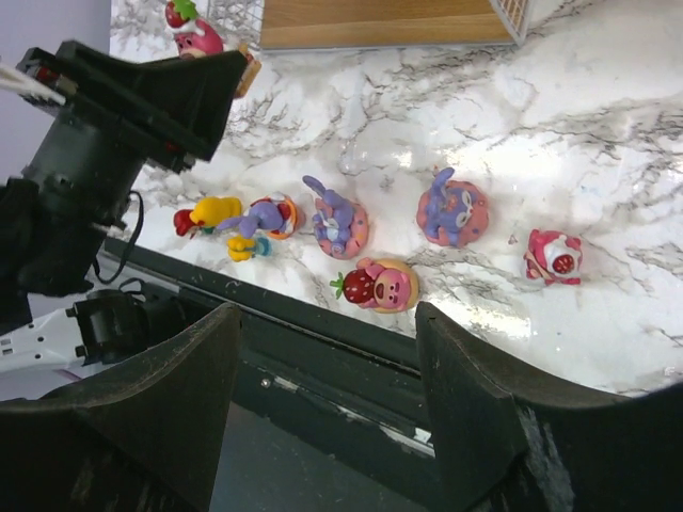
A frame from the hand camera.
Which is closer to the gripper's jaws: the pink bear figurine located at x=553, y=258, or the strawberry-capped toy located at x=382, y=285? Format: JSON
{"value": "pink bear figurine"}
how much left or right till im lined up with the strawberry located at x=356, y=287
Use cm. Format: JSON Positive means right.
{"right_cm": 2}
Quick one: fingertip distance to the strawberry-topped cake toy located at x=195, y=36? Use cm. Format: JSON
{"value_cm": 25}
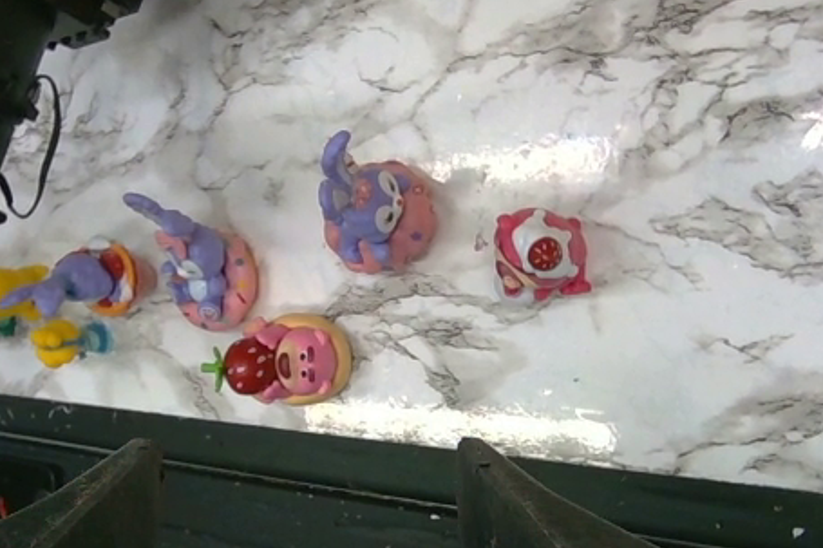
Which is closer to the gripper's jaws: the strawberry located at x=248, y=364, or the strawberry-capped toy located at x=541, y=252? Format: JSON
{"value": "strawberry-capped toy"}
